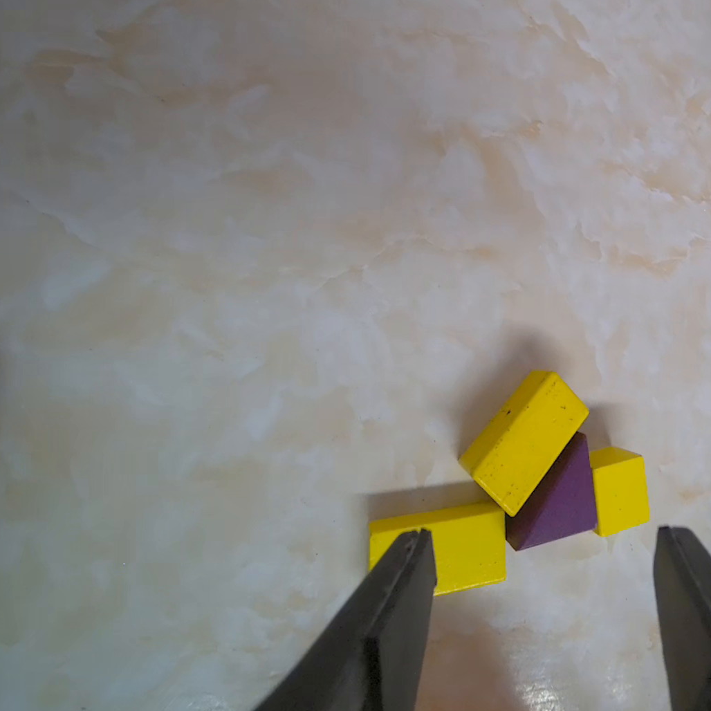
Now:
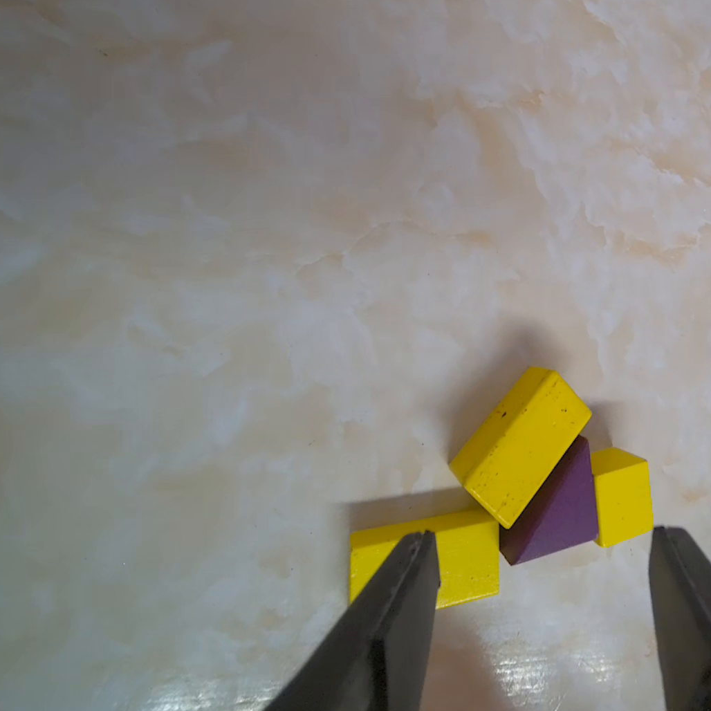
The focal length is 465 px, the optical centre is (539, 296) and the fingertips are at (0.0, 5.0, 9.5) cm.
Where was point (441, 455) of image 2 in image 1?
[451, 451]
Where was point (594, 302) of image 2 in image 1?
[591, 311]
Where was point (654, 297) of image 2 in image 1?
[648, 305]
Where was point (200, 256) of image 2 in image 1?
[239, 271]
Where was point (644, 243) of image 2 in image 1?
[637, 256]
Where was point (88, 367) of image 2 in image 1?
[143, 369]
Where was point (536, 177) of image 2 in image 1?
[535, 197]
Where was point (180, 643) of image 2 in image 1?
[217, 619]
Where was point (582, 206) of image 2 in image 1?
[578, 223]
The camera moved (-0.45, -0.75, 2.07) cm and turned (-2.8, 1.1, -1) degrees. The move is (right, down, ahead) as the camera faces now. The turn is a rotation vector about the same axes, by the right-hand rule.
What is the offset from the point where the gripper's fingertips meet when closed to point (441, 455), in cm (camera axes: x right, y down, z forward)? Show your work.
Same point in image 1: (451, 451)
Lens distortion: small
Corrected for the turn = (451, 451) rotated by (2.8, -1.1, 1) degrees = (441, 425)
Parallax in y = 425 − 455 = -30 px
Pixels from centre = 425 − 296 = 129 px
Depth = (focal length × move down − pixels from centre × move ahead) / parallax = (465 × (-0.75) − 129 × 2.07) / (-30) = (-348.75 − 267.03) / (-30) = -615.78 / (-30) = 20.5 cm
Right of the camera ≈ -4.3 cm
Down from the camera ≈ 6.6 cm
From the fingertips = (right, down, depth) − fingertips = (-4.3, 6.6, 20.5) − (0.0, 5.0, 9.5) = (-4.3, 1.6, 11.0) cm
Between the fingers? no
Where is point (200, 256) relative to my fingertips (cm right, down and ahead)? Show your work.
Same point in image 1: (239, 271)
Lens distortion: small
Corrected for the turn = (239, 271) rotated by (2.8, -1.1, 1) degrees = (226, 242)
Parallax in x = 226 − 200 = 26 px
Pixels from centre = 226 − 539 = -313 px
Depth = (focal length × move right − pixels from centre × move ahead) / parallax = (465 × (-0.45) − (-313) × 2.07) / 26 = (-209.25 − (-647.91)) / 26 = 438.66 / 26 = 16.9 cm
Right of the camera ≈ -12.3 cm
Down from the camera ≈ -1.3 cm
From the fingertips = (right, down, depth) − fingertips = (-12.3, -1.3, 16.9) − (0.0, 5.0, 9.5) = (-12.3, -6.3, 7.4) cm
Between the fingers? no
